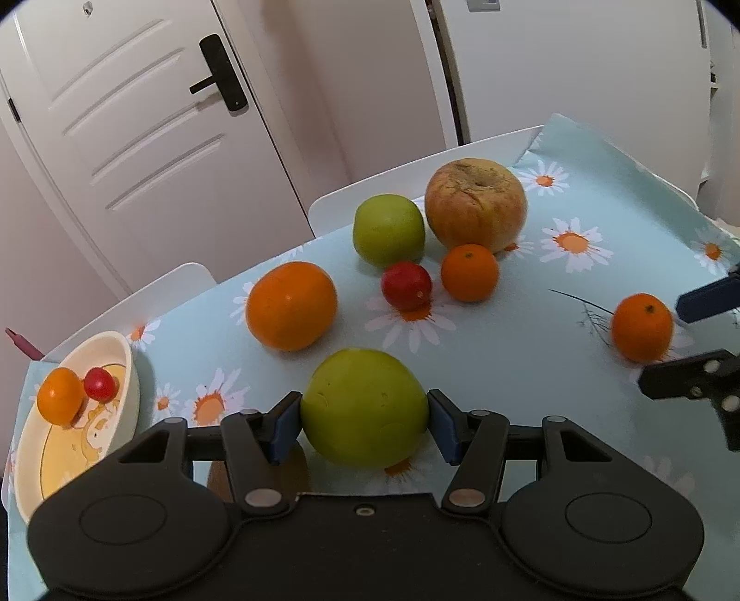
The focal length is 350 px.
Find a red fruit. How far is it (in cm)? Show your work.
Position in the image: (407, 285)
Endpoints: (396, 263), (417, 308)
Apparent span = √((417 − 396)² + (308 − 263)²) = 50 px
Physical span ≈ 3.1 cm
Distance from the camera = focal length × physical span ÷ apparent span = 350 × 3.1 ÷ 50 = 21.7 cm
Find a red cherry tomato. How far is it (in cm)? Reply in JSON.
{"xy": [100, 384], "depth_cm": 22.7}
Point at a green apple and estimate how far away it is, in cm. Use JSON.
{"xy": [364, 406], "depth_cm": 12.3}
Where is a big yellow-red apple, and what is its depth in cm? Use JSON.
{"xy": [477, 204], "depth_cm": 19.4}
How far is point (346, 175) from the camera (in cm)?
113.8
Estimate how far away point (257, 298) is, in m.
0.202
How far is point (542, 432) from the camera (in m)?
0.089
